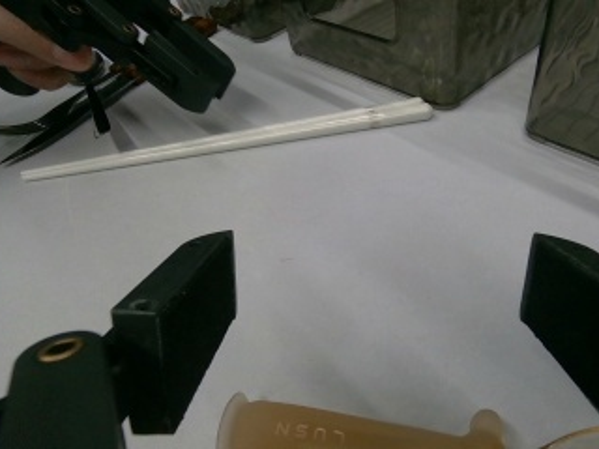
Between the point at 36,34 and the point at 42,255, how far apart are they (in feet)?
0.357

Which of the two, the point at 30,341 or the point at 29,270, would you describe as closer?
the point at 30,341

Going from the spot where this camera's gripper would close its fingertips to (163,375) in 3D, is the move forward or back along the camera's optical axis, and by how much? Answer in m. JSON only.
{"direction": "back", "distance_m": 0.044}

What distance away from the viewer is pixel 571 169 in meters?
0.174

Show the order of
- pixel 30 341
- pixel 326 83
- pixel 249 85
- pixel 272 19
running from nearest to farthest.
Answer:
pixel 30 341 < pixel 326 83 < pixel 249 85 < pixel 272 19

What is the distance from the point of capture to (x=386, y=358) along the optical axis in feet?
0.451

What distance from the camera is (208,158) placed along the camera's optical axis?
24.3 cm

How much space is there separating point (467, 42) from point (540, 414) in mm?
173

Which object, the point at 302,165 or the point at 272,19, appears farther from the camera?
the point at 272,19

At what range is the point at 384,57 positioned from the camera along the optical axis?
0.234 metres

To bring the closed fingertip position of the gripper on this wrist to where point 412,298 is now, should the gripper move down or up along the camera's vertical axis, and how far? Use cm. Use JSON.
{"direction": "down", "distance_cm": 2.1}

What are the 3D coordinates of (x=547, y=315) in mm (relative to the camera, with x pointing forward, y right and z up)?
(83, 54, -20)

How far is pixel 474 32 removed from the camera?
0.199 meters

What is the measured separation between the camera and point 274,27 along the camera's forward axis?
1.105 feet

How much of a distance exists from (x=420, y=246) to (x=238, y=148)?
126 millimetres

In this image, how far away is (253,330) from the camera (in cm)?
15.8

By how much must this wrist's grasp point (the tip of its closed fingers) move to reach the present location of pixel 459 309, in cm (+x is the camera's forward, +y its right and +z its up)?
(3.2, 3.8, -2.4)

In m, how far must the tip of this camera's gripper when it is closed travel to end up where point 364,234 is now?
0.066

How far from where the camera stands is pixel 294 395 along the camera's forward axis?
137 mm

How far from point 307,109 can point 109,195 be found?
0.125 metres

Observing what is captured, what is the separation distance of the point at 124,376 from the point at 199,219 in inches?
5.76

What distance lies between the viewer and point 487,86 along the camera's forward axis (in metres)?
0.229

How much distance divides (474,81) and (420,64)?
34 mm

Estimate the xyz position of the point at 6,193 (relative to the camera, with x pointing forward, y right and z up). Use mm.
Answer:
(263, -176, 19)

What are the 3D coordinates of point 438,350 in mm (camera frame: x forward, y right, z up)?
(135, 48, -43)

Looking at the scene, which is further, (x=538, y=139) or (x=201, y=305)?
(x=538, y=139)

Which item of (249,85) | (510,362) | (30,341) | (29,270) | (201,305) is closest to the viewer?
(201,305)
